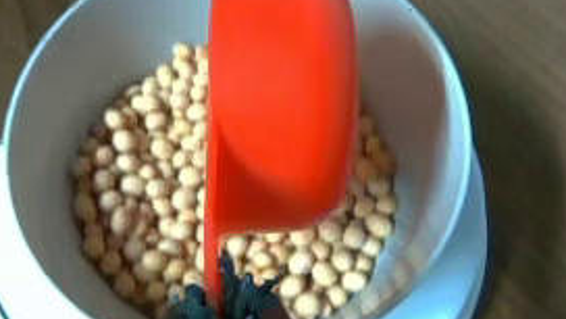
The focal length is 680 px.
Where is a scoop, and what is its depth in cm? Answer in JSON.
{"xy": [279, 84], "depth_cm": 12.7}
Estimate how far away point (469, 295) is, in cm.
19.4
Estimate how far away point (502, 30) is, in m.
0.274
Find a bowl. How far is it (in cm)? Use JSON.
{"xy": [421, 99], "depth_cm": 18.4}
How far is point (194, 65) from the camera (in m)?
0.224
